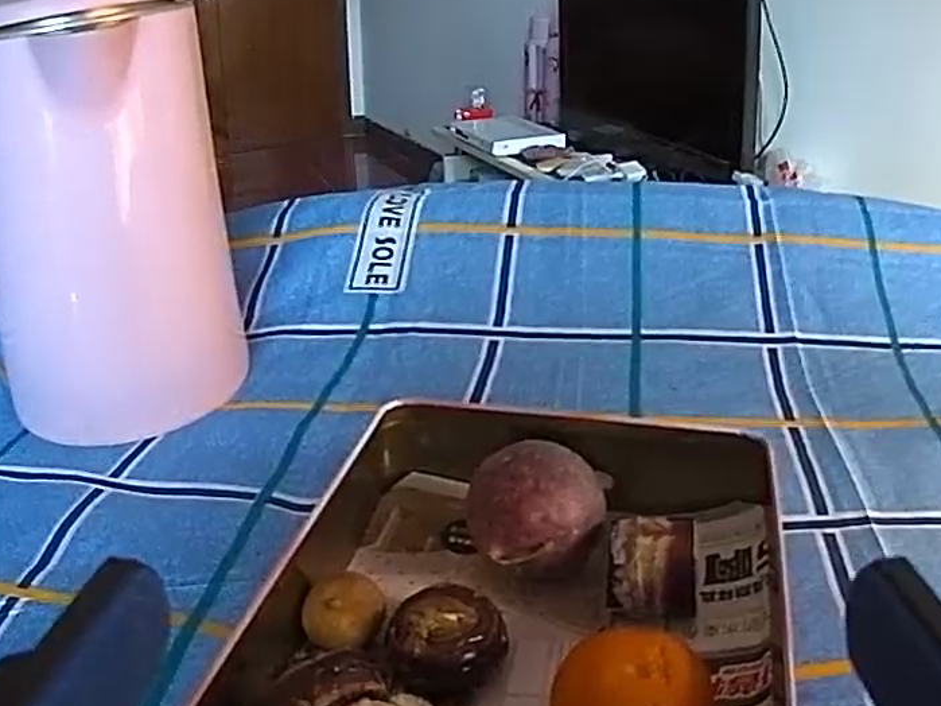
Judged by actual dimensions rather than image size, the smaller of the purple passion fruit at pixel 535,497 and the tall pink kettle is the purple passion fruit.
The tall pink kettle is the target; the vertical direction the purple passion fruit at pixel 535,497 needs to travel in the image is up.
Carrying the tall pink kettle to the purple passion fruit at pixel 535,497 means a horizontal move to the right in the frame.
